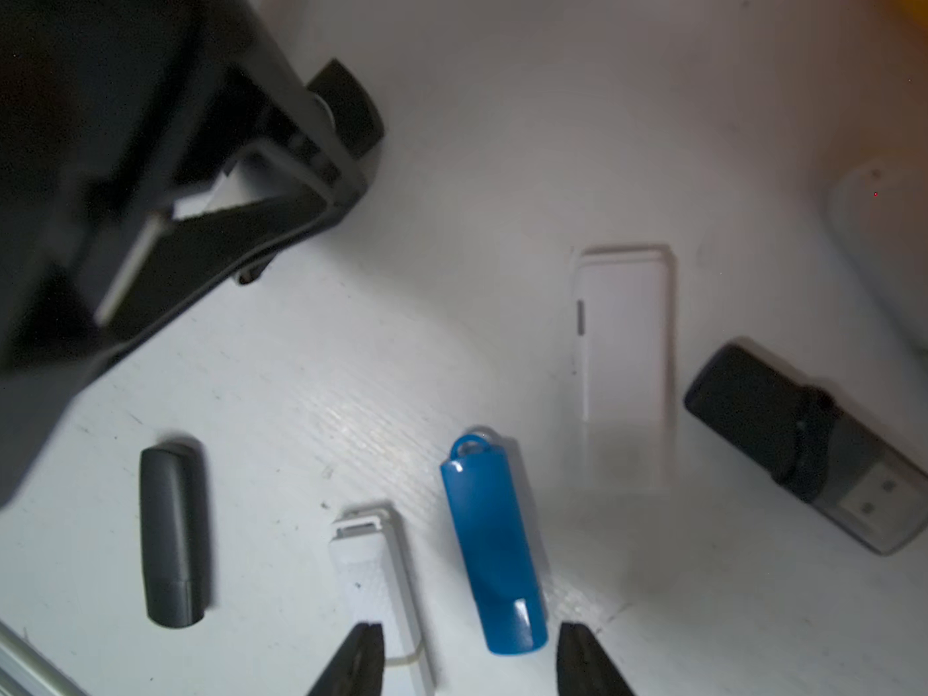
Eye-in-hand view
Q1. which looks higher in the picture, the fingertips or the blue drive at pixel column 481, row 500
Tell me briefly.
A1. In the picture, the blue drive at pixel column 481, row 500 appears higher than the fingertips.

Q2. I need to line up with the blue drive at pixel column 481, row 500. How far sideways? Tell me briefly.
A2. Just about 0.2 in to the right.

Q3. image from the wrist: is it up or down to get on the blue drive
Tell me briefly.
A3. Looks like up.

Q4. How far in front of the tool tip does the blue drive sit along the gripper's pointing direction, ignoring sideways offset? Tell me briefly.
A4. The blue drive: 1.0 in.

